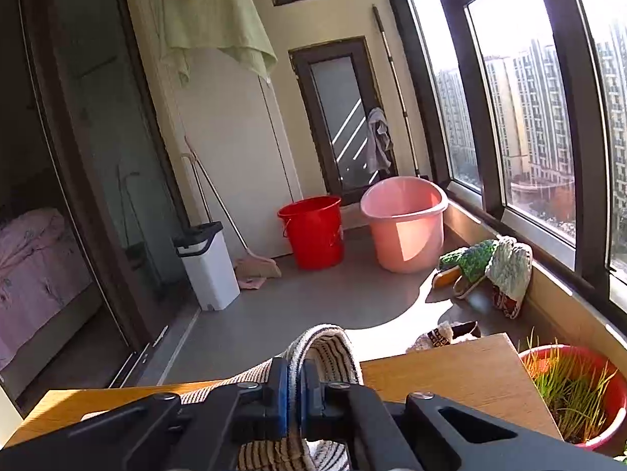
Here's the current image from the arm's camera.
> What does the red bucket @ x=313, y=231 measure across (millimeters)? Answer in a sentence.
The red bucket @ x=313, y=231 measures 292 mm across.
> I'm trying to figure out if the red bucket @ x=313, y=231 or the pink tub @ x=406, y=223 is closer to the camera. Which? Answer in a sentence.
Between the pink tub @ x=406, y=223 and the red bucket @ x=313, y=231, the nearer to the camera turns out to be the pink tub.
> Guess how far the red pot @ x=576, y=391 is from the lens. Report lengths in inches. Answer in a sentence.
From where the picture was taken, the red pot @ x=576, y=391 is about 25 in away.
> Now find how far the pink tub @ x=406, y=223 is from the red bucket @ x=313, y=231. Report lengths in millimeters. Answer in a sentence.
Measured in 3D, the distance from the red bucket @ x=313, y=231 to the pink tub @ x=406, y=223 is 500 mm.
